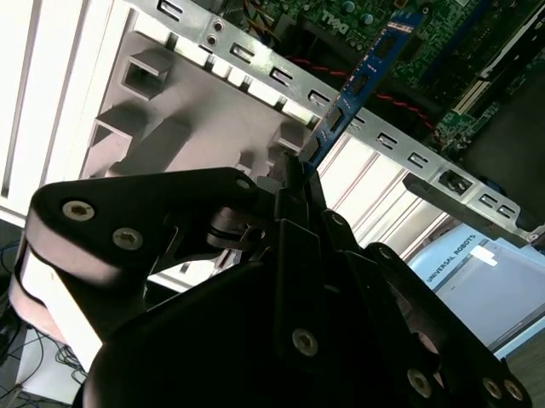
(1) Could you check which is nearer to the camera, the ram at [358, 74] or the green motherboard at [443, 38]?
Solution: The ram.
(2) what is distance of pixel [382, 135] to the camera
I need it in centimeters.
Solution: About 18.0 centimeters.
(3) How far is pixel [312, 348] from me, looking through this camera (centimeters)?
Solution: About 6.7 centimeters.
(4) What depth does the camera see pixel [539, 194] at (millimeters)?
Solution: About 255 millimeters.
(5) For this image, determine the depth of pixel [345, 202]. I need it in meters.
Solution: About 0.398 meters.
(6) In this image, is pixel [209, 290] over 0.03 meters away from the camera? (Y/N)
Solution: Y.
